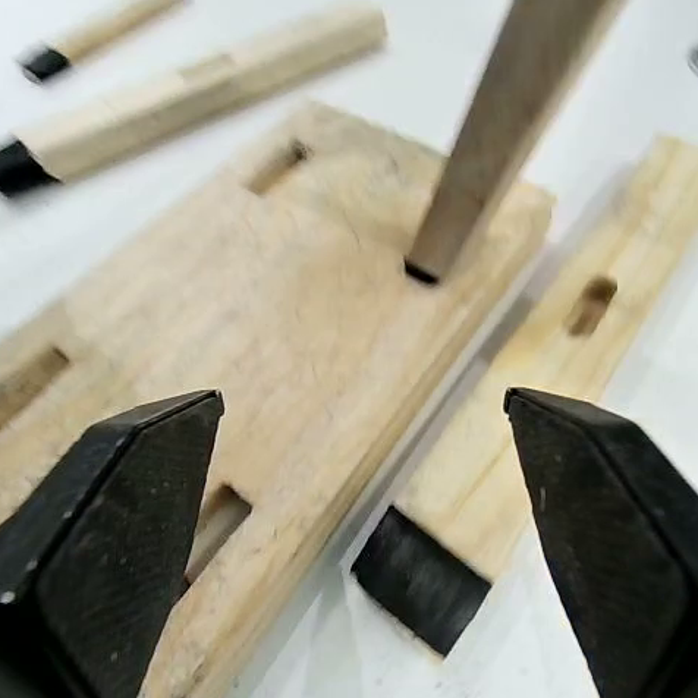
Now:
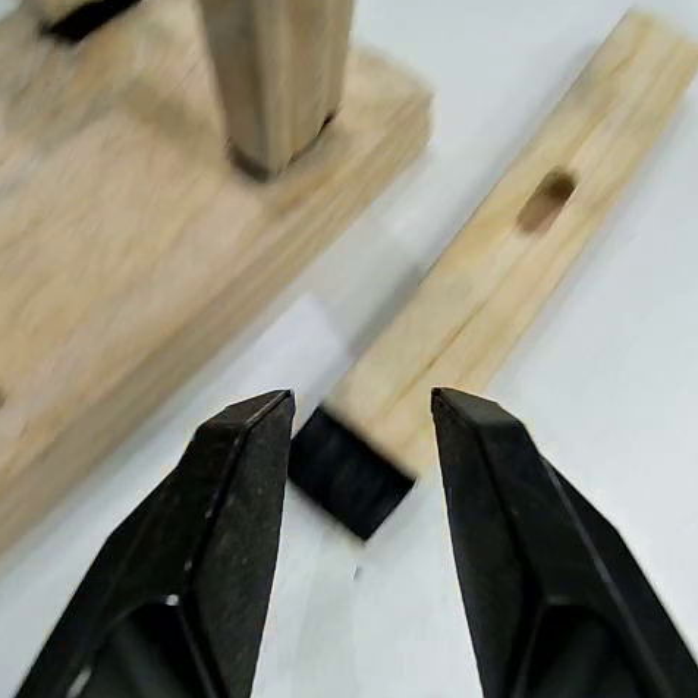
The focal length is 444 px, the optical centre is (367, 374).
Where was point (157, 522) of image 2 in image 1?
on the gripper
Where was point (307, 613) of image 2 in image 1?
out of view
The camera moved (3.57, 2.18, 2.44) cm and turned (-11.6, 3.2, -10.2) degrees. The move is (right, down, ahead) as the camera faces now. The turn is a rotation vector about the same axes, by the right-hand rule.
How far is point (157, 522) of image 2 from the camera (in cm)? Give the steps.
Match in image 1: it moves with the camera, so can't triangulate
Estimated depth ~ 6.0 cm
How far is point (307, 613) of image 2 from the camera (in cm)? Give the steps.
Match in image 1: out of view, so can't triangulate
Estimated depth ~ 12.9 cm
